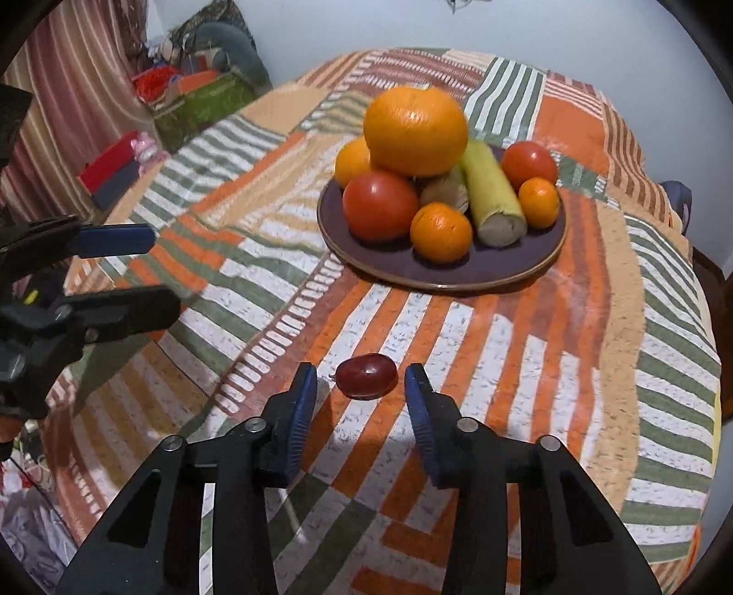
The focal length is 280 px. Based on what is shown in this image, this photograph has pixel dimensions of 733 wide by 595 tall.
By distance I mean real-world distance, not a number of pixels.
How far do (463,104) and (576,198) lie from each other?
230 mm

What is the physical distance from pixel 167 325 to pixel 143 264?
175mm

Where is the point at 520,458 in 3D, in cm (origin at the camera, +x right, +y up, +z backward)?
(4.6, -4.4, -6.2)

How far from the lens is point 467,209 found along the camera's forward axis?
17.9cm

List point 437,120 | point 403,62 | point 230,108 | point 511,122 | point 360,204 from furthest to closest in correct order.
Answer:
point 230,108 > point 403,62 > point 511,122 > point 360,204 > point 437,120

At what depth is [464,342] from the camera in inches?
5.20

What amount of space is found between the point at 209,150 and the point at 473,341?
37.6cm

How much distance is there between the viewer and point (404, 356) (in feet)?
0.444

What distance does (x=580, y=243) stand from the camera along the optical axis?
158 mm

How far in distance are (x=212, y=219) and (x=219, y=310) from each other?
0.451ft

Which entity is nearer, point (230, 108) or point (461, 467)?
point (461, 467)

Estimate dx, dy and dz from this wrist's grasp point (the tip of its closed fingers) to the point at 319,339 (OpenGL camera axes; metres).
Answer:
(-0.022, 0.017, -0.020)

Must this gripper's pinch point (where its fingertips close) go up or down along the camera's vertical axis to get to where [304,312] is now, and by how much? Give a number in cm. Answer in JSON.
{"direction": "up", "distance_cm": 3.1}

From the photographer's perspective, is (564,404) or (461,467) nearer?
(461,467)

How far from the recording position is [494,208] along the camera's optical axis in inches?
5.73

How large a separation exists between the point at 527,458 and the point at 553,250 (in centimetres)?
13.0

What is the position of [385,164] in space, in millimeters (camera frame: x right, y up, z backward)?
(16, 86, -159)

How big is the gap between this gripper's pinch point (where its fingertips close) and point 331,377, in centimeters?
1.6

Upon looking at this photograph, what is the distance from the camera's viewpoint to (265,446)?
71 millimetres

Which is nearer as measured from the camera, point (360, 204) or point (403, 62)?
point (360, 204)

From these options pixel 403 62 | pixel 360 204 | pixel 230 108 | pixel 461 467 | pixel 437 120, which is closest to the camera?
pixel 461 467

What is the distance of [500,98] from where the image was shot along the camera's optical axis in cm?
30.1

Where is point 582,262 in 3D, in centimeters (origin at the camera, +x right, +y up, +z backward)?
(15.2, 2.8, -14.7)

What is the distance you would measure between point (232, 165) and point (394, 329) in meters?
0.298

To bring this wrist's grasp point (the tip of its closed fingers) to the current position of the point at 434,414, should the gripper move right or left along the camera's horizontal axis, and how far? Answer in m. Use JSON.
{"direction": "right", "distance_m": 0.023}

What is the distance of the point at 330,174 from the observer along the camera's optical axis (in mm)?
255

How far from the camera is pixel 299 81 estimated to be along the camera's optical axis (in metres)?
0.361
